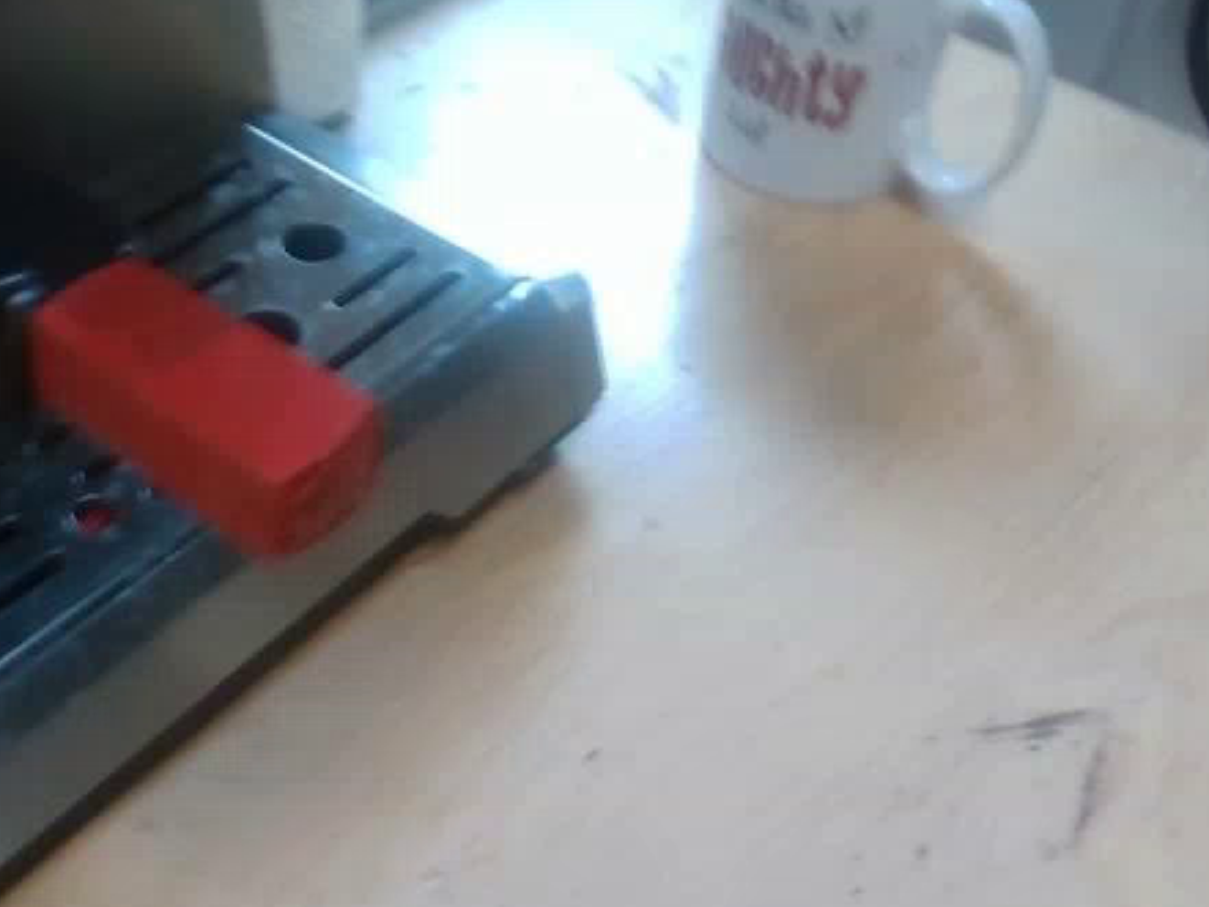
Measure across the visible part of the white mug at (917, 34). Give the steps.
Real size ≈ 10.6 cm
Endpoints: (723, 15), (1045, 47)
Apparent size = √((1045 − 723)² + (47 − 15)²) = 324 px
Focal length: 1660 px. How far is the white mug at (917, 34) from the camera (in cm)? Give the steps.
Distance from the camera = focal length × real size ÷ apparent size = 1660 × 10.6 ÷ 324 = 54.3 cm
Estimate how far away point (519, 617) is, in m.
0.437
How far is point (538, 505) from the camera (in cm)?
46.7
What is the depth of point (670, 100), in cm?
61.7
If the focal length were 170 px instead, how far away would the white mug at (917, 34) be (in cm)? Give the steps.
Distance from the camera = focal length × real size ÷ apparent size = 170 × 10.6 ÷ 324 = 5.6 cm
